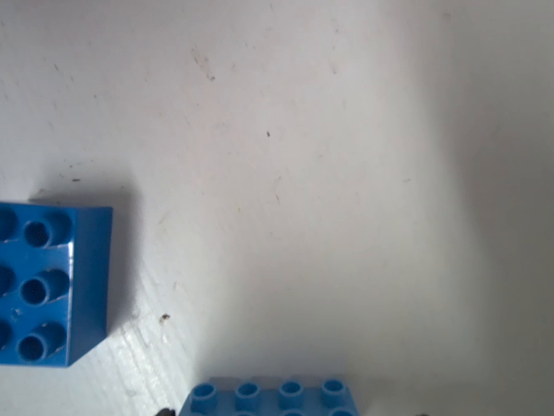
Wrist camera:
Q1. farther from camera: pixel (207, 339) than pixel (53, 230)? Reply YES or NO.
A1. YES

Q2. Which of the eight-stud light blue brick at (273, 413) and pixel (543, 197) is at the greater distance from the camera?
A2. pixel (543, 197)

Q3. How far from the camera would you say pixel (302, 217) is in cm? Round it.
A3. 11 cm

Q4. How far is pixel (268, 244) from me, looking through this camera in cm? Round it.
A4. 11 cm

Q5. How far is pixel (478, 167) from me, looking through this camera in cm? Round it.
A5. 11 cm

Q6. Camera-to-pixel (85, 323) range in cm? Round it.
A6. 9 cm

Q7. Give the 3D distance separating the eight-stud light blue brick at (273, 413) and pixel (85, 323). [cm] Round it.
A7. 7 cm

